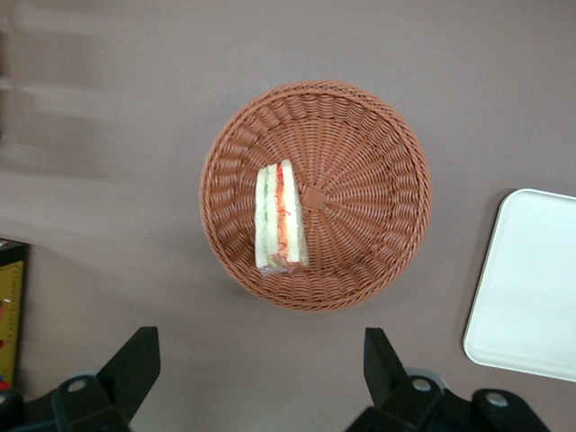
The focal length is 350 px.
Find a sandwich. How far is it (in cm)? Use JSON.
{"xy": [280, 229], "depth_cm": 39.7}
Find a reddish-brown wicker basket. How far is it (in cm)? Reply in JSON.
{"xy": [360, 180], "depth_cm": 47.3}
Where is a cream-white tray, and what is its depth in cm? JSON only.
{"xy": [530, 288], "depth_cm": 50.6}
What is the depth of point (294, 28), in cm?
46.7
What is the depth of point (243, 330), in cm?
52.9
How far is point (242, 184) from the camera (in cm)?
48.4
